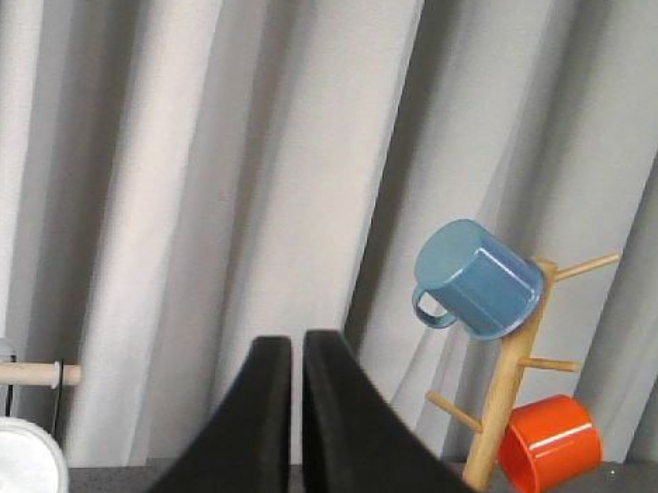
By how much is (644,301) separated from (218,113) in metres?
0.512

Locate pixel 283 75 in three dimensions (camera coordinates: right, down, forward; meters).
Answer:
(-0.040, -0.149, 0.589)

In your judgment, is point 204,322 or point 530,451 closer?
point 530,451

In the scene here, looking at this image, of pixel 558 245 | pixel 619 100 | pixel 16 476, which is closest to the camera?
pixel 16 476

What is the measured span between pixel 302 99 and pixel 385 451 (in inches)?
21.14

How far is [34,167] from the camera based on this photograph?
20.06 inches

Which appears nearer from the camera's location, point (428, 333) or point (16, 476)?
point (16, 476)

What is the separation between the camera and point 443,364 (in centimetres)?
72.3

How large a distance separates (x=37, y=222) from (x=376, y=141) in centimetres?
28.9

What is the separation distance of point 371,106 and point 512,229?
215mm

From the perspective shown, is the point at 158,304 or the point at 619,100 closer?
the point at 158,304

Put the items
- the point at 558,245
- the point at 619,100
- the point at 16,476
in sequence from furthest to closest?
the point at 558,245 > the point at 619,100 > the point at 16,476

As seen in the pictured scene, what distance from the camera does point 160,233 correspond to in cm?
56.0

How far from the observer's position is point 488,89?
63.9 cm

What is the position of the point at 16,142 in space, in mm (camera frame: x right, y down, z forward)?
(-230, -76, 500)

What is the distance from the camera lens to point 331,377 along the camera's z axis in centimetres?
9.6

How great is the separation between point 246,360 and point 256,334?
0.563 meters

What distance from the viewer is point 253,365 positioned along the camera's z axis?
0.101m

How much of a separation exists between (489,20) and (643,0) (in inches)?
6.13

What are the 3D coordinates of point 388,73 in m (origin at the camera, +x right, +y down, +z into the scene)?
(0.052, -0.150, 0.591)

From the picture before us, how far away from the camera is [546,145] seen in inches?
27.30

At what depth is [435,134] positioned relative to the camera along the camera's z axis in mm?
653

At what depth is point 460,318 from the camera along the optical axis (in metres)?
0.525
